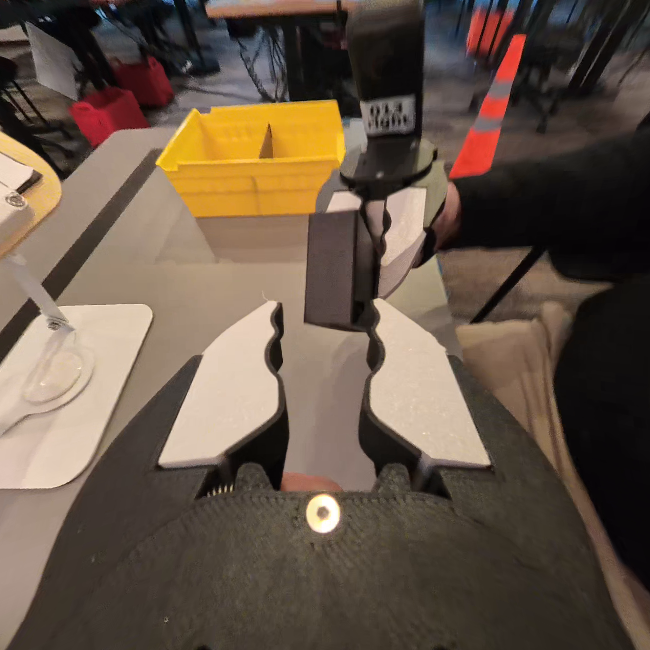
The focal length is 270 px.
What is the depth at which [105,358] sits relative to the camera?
345mm

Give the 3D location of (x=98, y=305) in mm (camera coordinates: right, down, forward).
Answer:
(-327, -28, 393)

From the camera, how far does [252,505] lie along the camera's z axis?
0.050m

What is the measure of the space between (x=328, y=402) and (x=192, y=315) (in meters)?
0.228

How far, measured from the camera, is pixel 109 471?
2.33 inches

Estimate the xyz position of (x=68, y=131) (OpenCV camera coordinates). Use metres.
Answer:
(-2.287, -1.725, 2.435)

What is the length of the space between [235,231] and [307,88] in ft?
6.746

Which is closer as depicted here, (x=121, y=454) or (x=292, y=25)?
(x=121, y=454)

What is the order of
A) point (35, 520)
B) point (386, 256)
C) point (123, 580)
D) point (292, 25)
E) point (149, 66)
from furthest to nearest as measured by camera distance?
point (149, 66)
point (292, 25)
point (35, 520)
point (386, 256)
point (123, 580)

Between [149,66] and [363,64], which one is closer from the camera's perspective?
[363,64]

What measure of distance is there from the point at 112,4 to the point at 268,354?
3.466m

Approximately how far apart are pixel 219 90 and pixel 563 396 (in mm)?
3884

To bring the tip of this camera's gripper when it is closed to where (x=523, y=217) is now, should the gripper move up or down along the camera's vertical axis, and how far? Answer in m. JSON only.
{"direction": "up", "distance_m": 0.101}

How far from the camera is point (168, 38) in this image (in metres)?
3.192

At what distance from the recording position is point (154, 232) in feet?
1.608

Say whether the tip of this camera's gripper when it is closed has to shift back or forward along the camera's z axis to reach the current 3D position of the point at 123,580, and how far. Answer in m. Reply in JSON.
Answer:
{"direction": "back", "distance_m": 0.101}

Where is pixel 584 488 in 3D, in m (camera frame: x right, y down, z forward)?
(0.241, 0.151, 0.253)

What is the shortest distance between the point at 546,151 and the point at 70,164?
356.7 cm

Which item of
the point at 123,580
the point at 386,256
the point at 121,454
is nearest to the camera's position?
the point at 123,580

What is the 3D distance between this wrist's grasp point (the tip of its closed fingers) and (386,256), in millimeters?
57

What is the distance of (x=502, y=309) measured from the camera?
1.213 metres

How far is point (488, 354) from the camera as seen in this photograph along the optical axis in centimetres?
36.2

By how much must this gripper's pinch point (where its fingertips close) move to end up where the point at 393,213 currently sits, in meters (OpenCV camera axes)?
(0.047, -0.067, 0.046)

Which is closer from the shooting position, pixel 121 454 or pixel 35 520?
pixel 121 454

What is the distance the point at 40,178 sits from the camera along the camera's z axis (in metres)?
0.270

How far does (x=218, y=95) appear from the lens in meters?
2.809

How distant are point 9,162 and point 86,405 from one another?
0.823 ft
